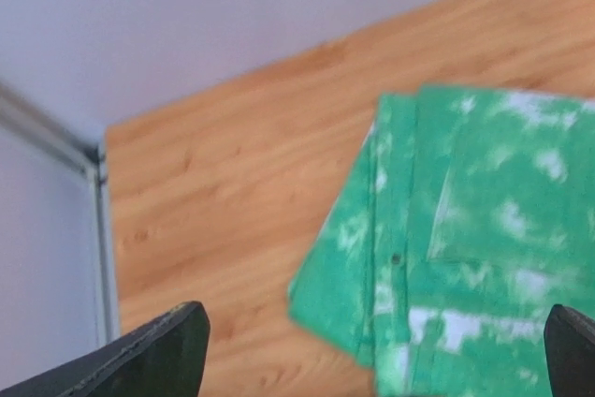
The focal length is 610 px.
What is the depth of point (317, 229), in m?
0.583
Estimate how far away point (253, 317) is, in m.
0.570
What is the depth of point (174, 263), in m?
0.610
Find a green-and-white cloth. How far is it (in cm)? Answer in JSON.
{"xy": [509, 183], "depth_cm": 51.8}
